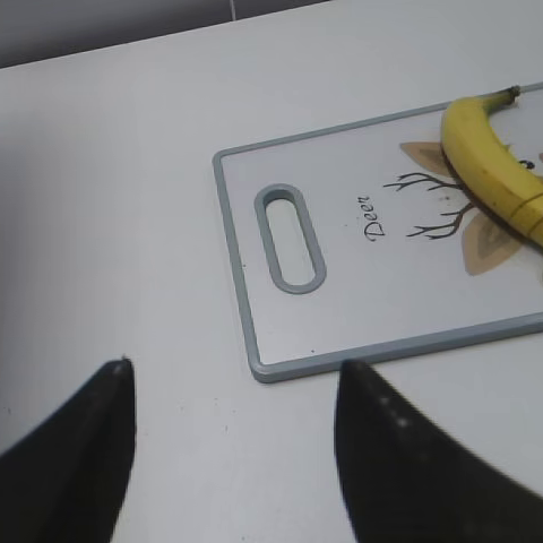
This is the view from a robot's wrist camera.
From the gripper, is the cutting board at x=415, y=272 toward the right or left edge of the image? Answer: Right.
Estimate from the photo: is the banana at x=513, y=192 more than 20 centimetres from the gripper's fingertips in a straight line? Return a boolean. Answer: True
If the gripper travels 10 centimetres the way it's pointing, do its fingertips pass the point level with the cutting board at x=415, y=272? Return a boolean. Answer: False
